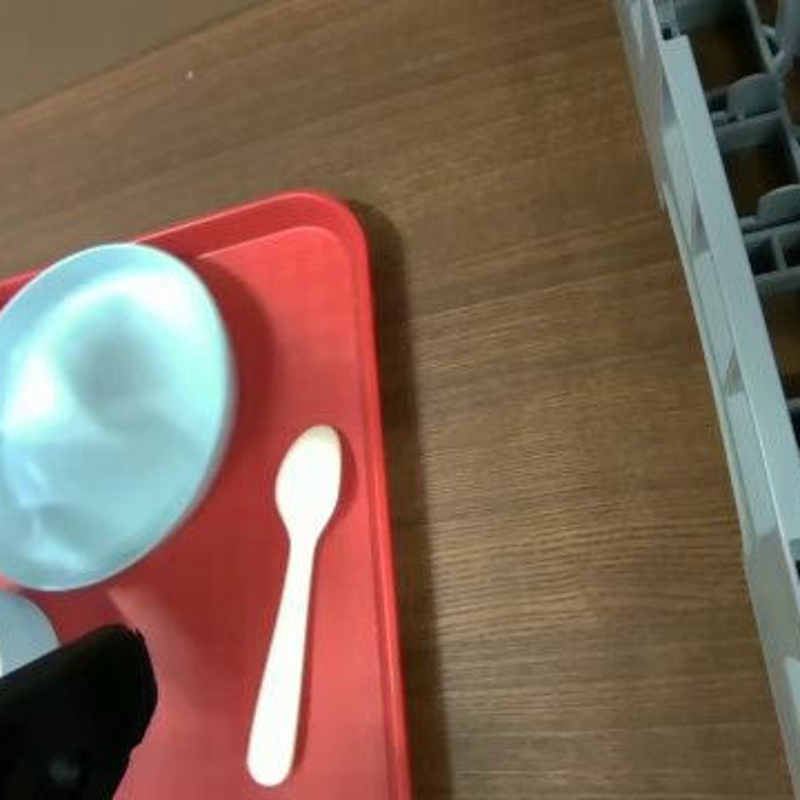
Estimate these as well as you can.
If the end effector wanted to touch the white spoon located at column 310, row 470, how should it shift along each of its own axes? left: 8.2 centimeters / down: 9.8 centimeters / forward: 21.8 centimeters
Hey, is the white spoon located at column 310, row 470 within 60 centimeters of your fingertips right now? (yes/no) yes
